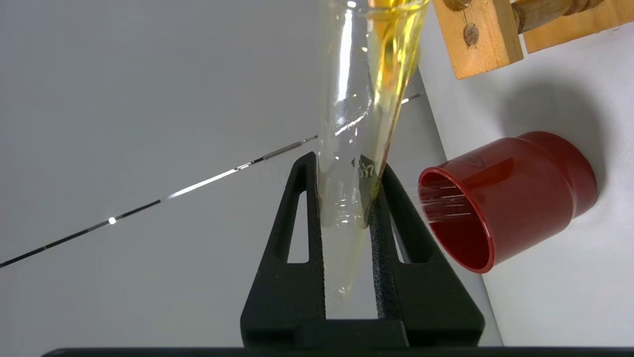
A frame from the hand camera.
Question: How far do you reckon the point at (100, 100) is from the point at (532, 82)?
a) 38.7 centimeters
b) 64.5 centimeters
Answer: a) 38.7 centimeters

Question: Distance from the point at (515, 287) to the point at (407, 153)?
a) 48.3 centimeters
b) 30.5 centimeters
c) 19.2 centimeters
Answer: c) 19.2 centimeters

Question: Which is closest to the camera between the point at (119, 238) and the point at (532, 82)?
a) the point at (119, 238)
b) the point at (532, 82)
Answer: b) the point at (532, 82)

Question: Depth of the point at (515, 287) from the viewer?
a) 17.8 centimeters
b) 35.5 centimeters
c) 70.9 centimeters
Answer: b) 35.5 centimeters

Question: Is the point at (230, 255) at less than 22 centimeters from the camera?
a) Yes
b) No
Answer: b) No

Question: Ranking the point at (505, 307) and the point at (100, 100) by distance from the camera, which comes out farther?
a) the point at (100, 100)
b) the point at (505, 307)
Answer: b) the point at (505, 307)

Question: Guess how far the point at (407, 153) is from the lens.
a) 63.7 centimeters
b) 38.2 centimeters
Answer: b) 38.2 centimeters

